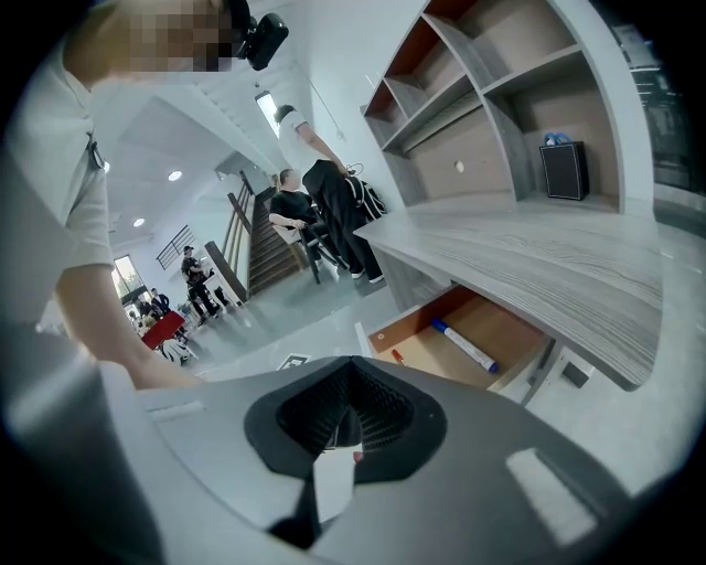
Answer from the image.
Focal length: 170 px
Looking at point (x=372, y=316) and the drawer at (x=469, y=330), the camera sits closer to the drawer at (x=469, y=330).
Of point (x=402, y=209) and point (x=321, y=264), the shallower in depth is point (x=402, y=209).
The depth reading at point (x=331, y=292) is one hundred forty-two centimetres.
